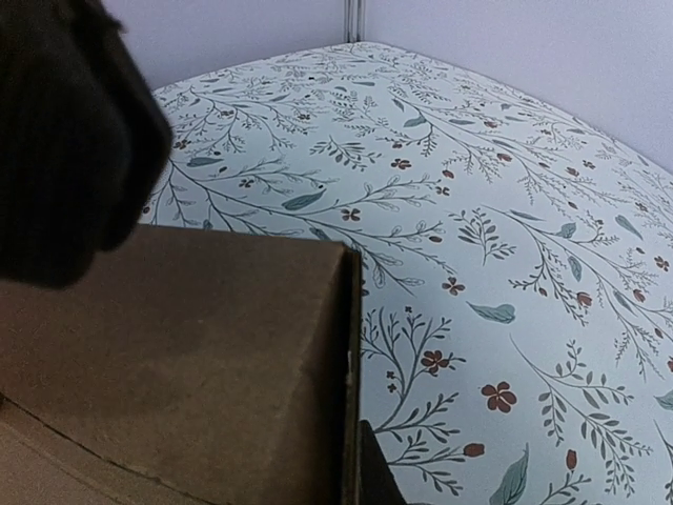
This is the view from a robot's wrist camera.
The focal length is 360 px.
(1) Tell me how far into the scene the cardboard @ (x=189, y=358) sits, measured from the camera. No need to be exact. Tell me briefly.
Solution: Along the camera's viewing axis, the cardboard @ (x=189, y=358) is 6 cm out.
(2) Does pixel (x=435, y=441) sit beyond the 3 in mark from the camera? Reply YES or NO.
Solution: YES
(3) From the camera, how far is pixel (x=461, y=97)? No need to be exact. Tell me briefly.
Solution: The distance from the camera to pixel (x=461, y=97) is 41 cm.
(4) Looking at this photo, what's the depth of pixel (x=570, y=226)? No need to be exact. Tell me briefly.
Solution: Pixel (x=570, y=226) sits 23 cm from the camera.
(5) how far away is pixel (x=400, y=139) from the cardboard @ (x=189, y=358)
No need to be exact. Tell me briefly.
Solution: The distance from the cardboard @ (x=189, y=358) to pixel (x=400, y=139) is 30 cm.
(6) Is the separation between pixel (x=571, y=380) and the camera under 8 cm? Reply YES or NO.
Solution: NO
